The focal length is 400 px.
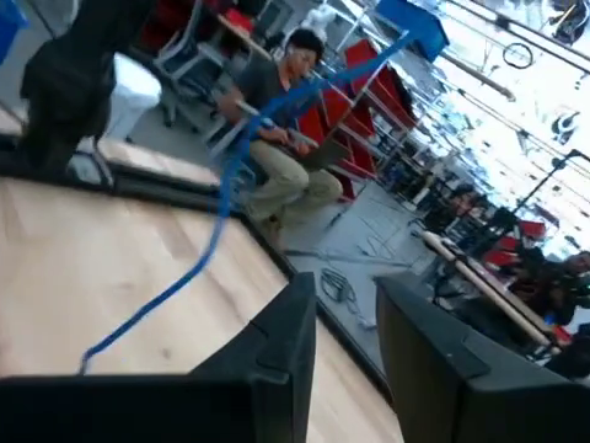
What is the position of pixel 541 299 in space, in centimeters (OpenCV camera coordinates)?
(168.4, 53.4, 263.2)

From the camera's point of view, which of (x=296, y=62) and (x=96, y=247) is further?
(x=296, y=62)

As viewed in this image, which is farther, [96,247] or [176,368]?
[96,247]

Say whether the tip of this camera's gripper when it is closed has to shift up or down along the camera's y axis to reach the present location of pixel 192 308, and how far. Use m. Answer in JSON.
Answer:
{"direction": "down", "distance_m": 0.087}

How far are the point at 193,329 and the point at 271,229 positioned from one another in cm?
207.3

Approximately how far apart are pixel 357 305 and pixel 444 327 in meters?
2.89

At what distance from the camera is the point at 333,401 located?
0.52 m

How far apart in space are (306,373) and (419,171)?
4389mm

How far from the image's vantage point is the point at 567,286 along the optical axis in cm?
258.3

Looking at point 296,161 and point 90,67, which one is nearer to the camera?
point 90,67

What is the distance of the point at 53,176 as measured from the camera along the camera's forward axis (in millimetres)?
504

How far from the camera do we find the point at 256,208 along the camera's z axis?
224.4cm

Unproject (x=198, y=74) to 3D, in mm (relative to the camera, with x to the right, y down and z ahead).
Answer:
(-823, -1257, 3436)

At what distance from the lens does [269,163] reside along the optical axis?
6.947 feet

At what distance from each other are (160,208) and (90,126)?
18.2 cm

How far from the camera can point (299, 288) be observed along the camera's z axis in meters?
0.10

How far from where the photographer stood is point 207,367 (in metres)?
0.06

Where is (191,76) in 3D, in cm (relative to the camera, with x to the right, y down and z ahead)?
(-88.1, -122.9, 341.7)

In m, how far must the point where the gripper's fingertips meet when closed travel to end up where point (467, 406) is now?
0.05

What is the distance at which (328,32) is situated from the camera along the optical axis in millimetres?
3271

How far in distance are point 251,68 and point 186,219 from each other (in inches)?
72.88

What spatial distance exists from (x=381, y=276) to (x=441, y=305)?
3.787ft

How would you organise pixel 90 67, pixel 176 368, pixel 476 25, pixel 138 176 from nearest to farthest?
pixel 176 368 → pixel 90 67 → pixel 138 176 → pixel 476 25

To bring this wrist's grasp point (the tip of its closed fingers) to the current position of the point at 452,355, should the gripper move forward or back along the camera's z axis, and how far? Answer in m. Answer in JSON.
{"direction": "back", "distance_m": 0.045}

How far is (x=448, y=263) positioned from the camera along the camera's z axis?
2330 millimetres

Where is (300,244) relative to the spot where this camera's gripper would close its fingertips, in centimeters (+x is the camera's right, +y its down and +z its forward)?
(3.2, 16.1, 304.6)

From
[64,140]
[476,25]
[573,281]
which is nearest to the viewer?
[64,140]
